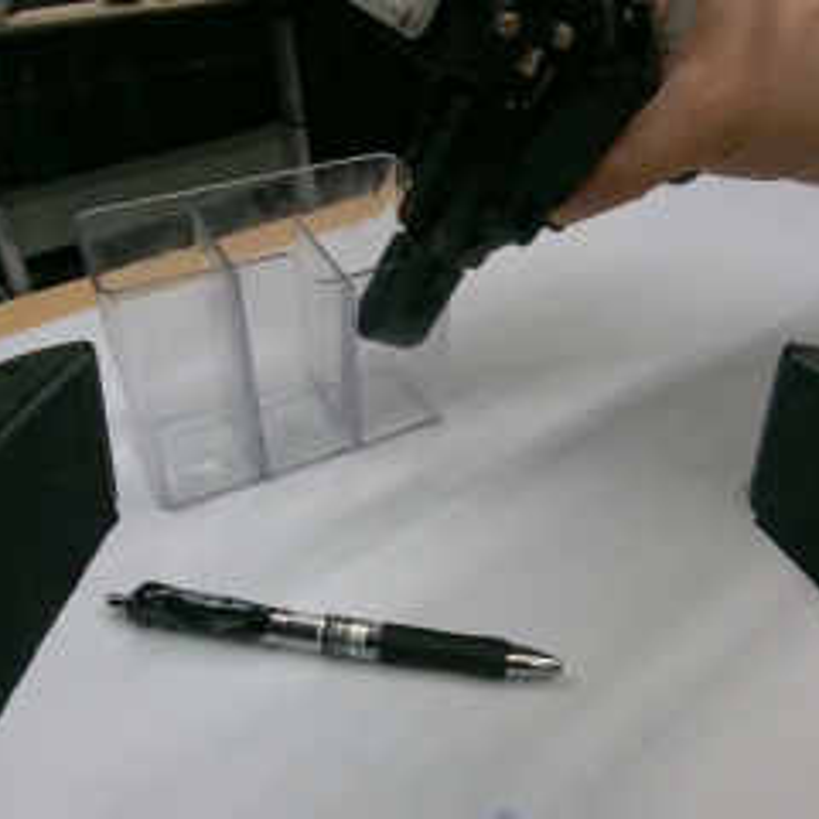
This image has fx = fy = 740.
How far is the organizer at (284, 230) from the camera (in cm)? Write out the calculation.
True size ≈ 12.0 cm
Edges: (236, 182), (312, 462)
Apparent size = √((312 − 236)² + (462 − 182)²) = 290 px
Distance from the camera = focal length × true size / apparent size = 740 × 12.0 / 290 = 30.6 cm
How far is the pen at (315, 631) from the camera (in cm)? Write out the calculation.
True size ≈ 14.8 cm
Edges: (110, 597), (558, 672)
Apparent size = √((558 − 110)² + (672 − 597)²) = 454 px
Distance from the camera = focal length × true size / apparent size = 740 × 14.8 / 454 = 24.1 cm
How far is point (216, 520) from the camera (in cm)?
29.2
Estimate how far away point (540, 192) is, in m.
0.232
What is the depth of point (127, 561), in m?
0.276
